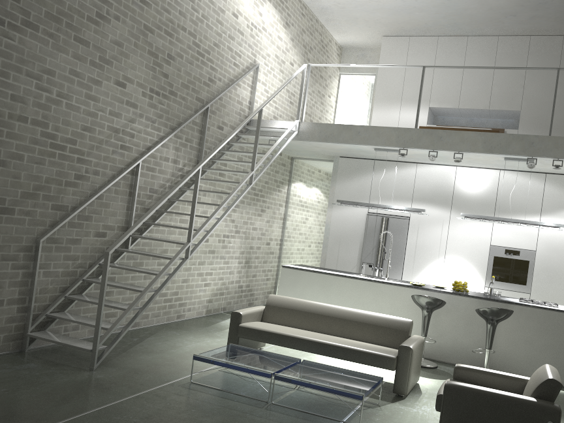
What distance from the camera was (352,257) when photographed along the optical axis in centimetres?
1049

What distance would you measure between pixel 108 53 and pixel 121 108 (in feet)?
2.04

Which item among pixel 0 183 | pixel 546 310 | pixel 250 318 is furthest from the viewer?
pixel 546 310

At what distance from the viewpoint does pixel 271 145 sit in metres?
8.79

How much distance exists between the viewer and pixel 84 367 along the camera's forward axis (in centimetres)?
546

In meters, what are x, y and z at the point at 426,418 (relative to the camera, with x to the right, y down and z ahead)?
(1.32, 1.90, 5.27)

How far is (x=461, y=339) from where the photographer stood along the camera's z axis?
7.89 meters

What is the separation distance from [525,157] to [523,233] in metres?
1.69

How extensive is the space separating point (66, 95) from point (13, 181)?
1084 mm

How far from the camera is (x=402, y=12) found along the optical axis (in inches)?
447

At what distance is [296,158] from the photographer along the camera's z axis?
11.8 m

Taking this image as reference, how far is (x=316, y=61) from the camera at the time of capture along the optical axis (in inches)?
490

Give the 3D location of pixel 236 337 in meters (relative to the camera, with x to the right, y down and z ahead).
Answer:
(-0.52, 1.45, 6.59)

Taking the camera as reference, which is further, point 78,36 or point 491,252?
point 491,252

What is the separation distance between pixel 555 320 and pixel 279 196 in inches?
220

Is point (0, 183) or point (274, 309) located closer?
point (0, 183)

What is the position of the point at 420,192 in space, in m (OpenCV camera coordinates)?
(2.41, -0.34, 10.13)

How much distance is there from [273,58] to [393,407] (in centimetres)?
689

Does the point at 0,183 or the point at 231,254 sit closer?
the point at 0,183

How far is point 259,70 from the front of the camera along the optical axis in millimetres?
9979

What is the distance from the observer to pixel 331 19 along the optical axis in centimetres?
1219

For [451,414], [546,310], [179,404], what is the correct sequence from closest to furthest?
[451,414], [179,404], [546,310]

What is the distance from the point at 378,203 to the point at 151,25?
5122mm
